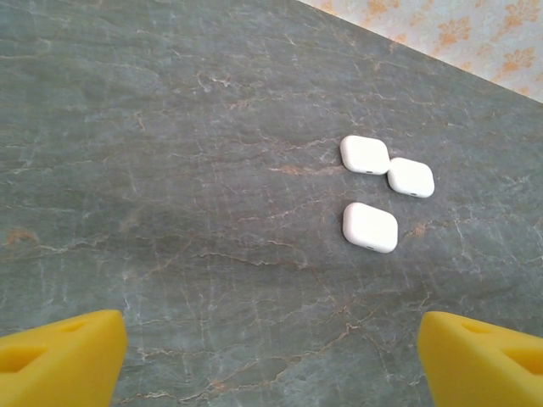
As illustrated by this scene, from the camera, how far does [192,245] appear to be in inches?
11.07

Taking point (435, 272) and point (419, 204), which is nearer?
point (435, 272)

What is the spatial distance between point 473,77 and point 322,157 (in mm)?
403

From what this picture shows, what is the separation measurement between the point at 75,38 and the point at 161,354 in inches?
12.34

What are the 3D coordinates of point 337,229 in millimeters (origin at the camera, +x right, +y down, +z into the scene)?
(71, 25, 339)

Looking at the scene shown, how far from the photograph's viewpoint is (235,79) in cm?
38.2

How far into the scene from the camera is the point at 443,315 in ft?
0.283

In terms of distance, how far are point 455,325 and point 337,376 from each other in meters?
0.224

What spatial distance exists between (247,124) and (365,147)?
13.4cm

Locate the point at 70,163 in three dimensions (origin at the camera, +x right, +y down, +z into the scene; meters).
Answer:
(-0.164, -0.034, 0.276)

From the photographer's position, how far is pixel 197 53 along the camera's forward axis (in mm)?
379

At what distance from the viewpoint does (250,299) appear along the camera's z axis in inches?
10.94

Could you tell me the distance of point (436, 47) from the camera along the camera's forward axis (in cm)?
57.6

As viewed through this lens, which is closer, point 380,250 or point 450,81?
point 380,250

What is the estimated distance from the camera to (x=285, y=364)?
26.5 cm

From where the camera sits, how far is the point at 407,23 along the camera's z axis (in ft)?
1.782

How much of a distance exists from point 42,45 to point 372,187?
367mm

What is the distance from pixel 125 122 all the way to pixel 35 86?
0.083m

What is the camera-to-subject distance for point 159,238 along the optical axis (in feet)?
0.900

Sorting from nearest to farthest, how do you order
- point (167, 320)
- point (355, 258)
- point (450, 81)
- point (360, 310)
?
point (167, 320) < point (360, 310) < point (355, 258) < point (450, 81)

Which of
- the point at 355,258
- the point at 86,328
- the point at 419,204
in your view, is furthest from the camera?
the point at 419,204

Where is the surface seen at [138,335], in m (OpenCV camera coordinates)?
(-0.093, 0.095, 0.239)

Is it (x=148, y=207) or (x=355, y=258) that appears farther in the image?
(x=355, y=258)
